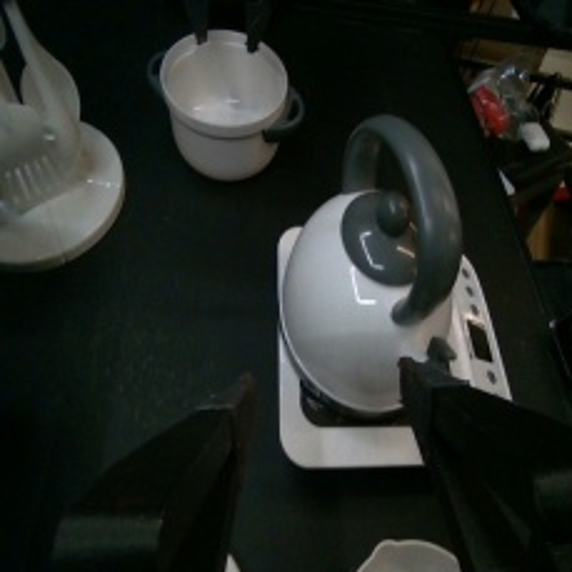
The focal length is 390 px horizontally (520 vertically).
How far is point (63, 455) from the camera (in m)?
0.258
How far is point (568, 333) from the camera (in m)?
0.350
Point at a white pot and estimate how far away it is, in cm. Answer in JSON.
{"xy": [231, 108], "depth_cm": 40.8}
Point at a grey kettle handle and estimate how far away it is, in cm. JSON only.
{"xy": [438, 258], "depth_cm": 19.3}
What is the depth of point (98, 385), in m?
0.280
